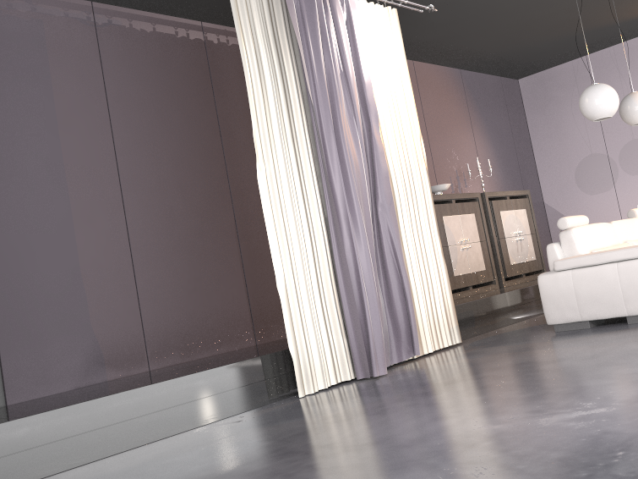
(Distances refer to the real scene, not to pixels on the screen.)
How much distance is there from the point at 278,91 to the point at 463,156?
428cm

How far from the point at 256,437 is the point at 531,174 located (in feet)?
24.1

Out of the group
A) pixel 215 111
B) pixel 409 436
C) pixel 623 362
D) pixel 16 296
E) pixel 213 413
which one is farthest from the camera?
pixel 215 111

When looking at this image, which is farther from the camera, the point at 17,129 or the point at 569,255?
the point at 569,255

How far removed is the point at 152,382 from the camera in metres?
4.22

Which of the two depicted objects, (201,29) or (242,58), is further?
(201,29)

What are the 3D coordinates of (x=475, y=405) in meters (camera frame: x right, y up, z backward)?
(0.70, -0.74, -3.35)

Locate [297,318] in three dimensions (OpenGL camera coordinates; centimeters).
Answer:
(-14, -50, -479)

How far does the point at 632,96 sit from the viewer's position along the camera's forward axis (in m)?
6.39

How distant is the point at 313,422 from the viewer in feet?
12.2

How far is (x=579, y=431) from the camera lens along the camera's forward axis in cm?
254

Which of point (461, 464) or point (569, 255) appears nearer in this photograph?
point (461, 464)

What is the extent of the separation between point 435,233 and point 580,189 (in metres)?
4.45

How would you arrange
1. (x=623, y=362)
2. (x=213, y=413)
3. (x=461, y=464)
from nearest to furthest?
(x=461, y=464), (x=623, y=362), (x=213, y=413)

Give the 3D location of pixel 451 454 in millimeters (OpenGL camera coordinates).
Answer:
(455, -733, -2572)

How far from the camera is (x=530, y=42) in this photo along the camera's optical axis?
334 inches

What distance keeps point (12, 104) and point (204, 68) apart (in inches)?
66.7

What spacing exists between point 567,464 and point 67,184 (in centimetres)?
392

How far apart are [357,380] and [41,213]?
7.67 ft

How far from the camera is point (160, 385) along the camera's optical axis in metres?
4.18

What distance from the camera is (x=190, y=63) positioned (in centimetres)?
605

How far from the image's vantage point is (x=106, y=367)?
16.7ft

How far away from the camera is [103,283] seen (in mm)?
5168
